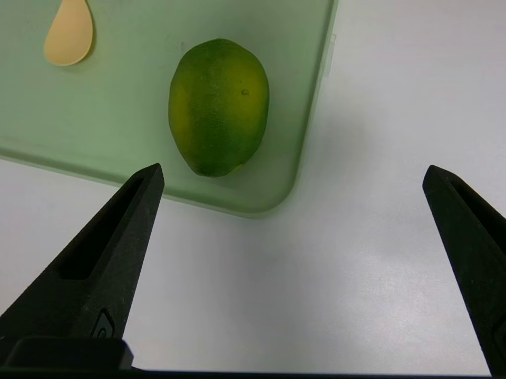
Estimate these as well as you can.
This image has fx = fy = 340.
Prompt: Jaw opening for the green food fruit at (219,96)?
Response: The green food fruit at (219,96) measures 5.8 cm across.

